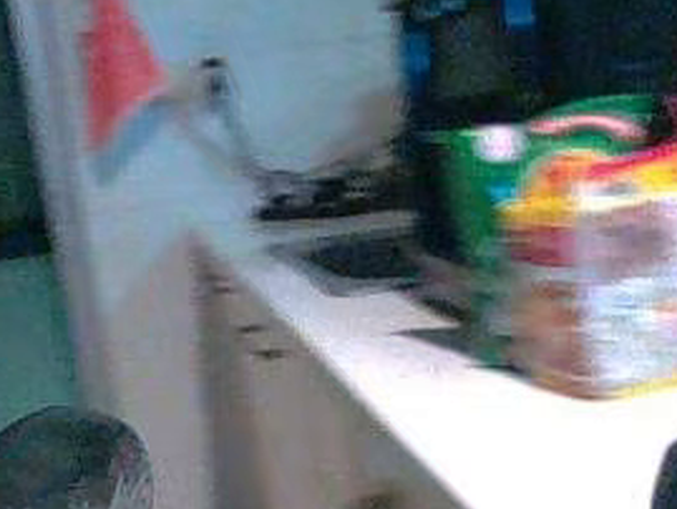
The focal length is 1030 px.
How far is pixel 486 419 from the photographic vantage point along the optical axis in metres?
0.565

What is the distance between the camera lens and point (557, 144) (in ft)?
2.162

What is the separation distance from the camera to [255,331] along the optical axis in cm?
114.4

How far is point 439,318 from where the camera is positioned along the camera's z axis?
863 millimetres

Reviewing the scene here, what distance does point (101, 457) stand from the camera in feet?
0.287

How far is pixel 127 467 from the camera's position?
0.092 meters

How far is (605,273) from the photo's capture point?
0.564 m

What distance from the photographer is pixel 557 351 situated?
0.589 metres

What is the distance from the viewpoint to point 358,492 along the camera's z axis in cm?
70.8

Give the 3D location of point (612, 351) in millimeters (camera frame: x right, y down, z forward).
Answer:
(152, 55, 570)
